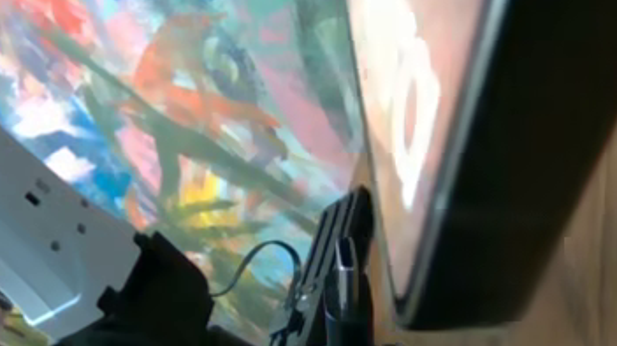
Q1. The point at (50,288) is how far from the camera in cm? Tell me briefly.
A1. That's 30.1 cm.

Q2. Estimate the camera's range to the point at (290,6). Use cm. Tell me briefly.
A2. Its depth is about 85.5 cm.

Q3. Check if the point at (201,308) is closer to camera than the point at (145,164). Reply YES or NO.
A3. YES

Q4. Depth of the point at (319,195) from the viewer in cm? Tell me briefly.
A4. 114.2 cm or so.

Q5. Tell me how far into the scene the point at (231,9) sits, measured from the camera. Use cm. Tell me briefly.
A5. It's roughly 89.0 cm from the lens.

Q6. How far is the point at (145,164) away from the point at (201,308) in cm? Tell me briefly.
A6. Roughly 91.7 cm in a straight line.

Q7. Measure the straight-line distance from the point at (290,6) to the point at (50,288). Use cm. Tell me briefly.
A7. Somewhere around 64.4 cm.

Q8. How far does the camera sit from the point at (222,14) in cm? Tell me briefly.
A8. Looks like 90.3 cm.

